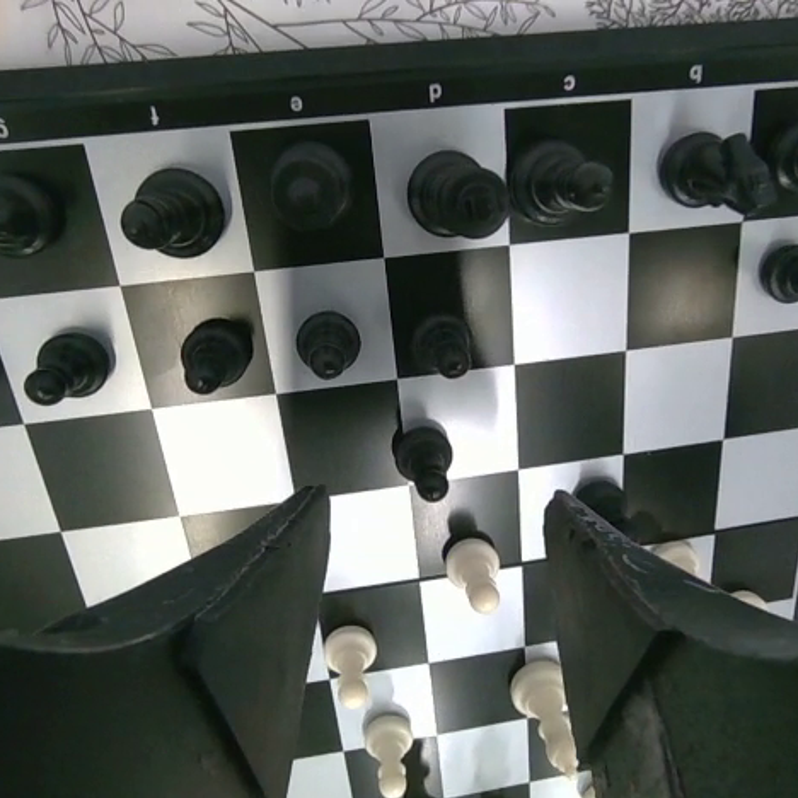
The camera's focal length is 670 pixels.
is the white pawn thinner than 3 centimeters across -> yes
